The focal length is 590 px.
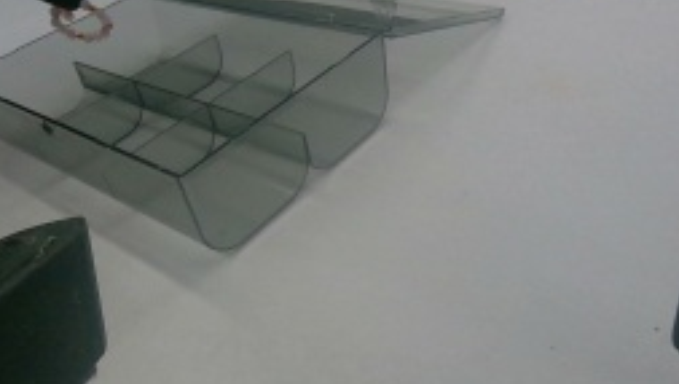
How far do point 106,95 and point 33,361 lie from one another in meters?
0.29

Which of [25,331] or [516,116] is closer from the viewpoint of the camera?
[25,331]

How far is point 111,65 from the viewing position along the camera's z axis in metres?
0.36

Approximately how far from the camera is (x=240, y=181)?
0.729ft

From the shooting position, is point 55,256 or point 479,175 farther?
point 479,175

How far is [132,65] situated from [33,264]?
326 mm

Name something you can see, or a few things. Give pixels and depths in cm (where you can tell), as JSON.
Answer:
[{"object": "small pinkish ring", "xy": [76, 20]}, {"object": "box", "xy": [181, 130], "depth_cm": 30.6}]

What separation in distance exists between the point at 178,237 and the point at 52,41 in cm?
16.1

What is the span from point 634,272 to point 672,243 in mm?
21

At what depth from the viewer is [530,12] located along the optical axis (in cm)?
36.9

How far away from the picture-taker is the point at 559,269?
0.20 metres

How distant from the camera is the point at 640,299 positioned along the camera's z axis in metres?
0.18

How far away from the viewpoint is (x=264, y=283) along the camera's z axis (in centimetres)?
21.6

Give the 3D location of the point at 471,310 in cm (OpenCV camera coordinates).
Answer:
(4.4, 4.0, 19.2)

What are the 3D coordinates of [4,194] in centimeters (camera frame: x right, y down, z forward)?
(-16.6, 0.2, 29.0)

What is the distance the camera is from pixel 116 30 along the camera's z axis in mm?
357

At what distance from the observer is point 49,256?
7.6 cm

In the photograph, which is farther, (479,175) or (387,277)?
(479,175)
